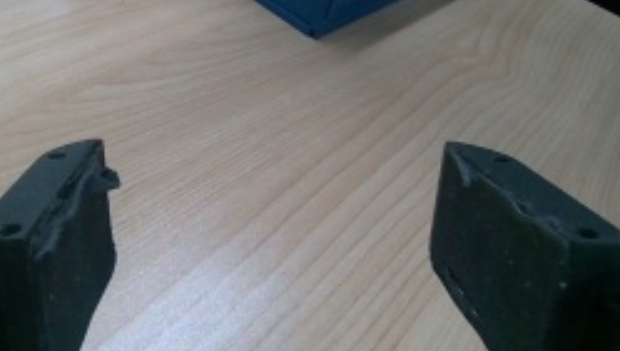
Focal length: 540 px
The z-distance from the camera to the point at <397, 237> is 24.0 cm.
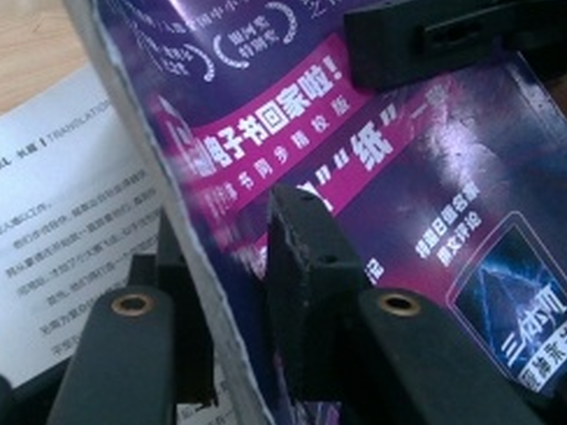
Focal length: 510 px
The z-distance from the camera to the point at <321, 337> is 8.1 cm.
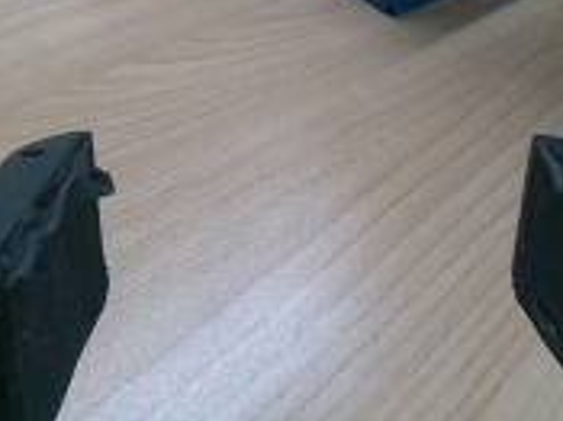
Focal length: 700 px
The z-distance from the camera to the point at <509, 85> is 32.3 cm.
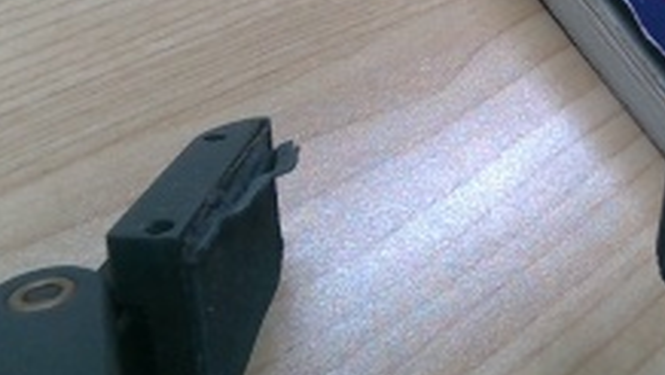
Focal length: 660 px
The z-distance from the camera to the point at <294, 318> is 11.6 cm.
